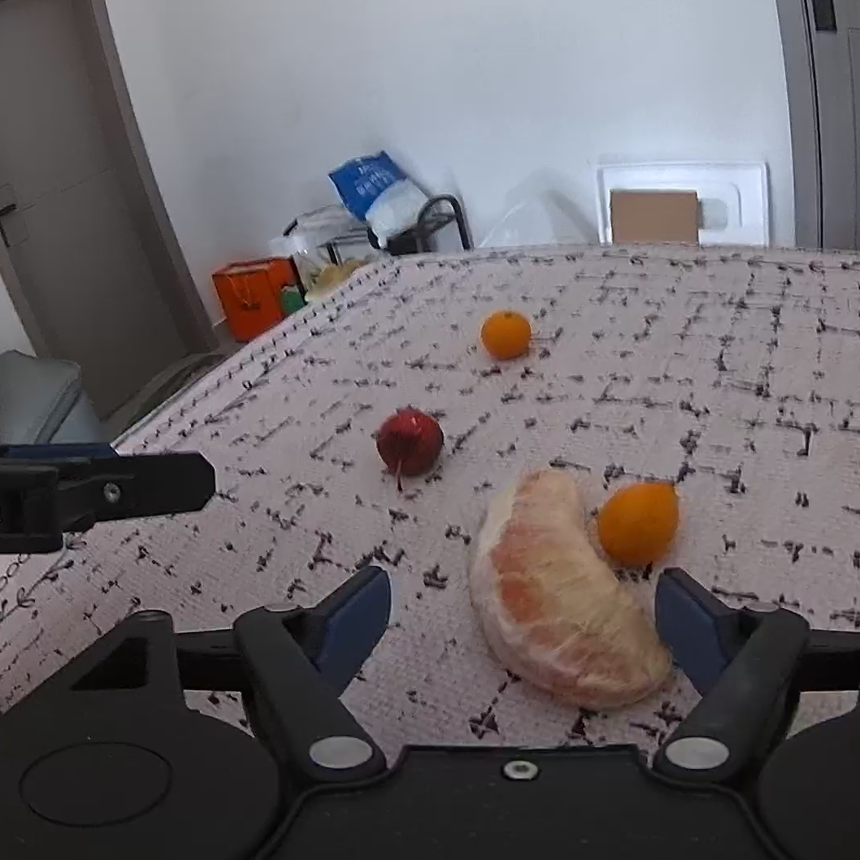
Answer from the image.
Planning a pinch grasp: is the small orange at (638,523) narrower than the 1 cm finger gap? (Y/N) N
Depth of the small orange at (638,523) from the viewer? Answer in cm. About 17.4 cm.
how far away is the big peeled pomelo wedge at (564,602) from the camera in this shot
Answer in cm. The depth is 15.5 cm.
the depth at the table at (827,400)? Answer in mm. Close to 222 mm.
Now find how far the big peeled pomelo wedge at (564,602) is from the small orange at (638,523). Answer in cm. ~3.5 cm
